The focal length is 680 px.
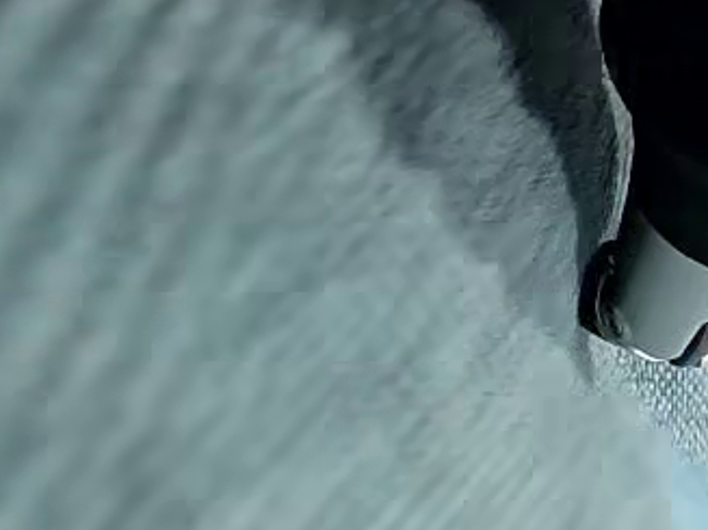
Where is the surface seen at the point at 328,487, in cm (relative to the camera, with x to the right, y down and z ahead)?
(-0.2, 2.3, 7.2)

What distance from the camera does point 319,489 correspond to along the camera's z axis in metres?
0.07

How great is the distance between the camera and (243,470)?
0.06 meters

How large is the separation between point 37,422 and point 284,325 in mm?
22

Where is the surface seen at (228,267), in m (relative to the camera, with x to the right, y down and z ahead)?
(-0.011, 0.000, 0.064)

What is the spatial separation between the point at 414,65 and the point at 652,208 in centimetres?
3.3

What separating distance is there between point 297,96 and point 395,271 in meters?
0.02

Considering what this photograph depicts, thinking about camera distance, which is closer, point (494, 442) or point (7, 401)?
point (7, 401)

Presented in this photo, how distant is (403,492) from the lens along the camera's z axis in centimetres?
8.2

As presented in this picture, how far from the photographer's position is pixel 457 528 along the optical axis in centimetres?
9.0

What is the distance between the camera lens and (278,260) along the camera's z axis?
68 mm

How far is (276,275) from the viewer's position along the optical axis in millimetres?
68

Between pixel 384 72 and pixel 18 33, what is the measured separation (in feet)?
0.12

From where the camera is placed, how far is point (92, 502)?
56 mm

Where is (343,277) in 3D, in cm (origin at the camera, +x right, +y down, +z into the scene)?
(-0.1, 0.1, 7.4)

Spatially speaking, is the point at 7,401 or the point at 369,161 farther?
the point at 369,161

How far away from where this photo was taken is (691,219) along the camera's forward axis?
0.231 ft

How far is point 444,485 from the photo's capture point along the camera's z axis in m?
0.09

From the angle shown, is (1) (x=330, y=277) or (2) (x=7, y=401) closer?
(2) (x=7, y=401)
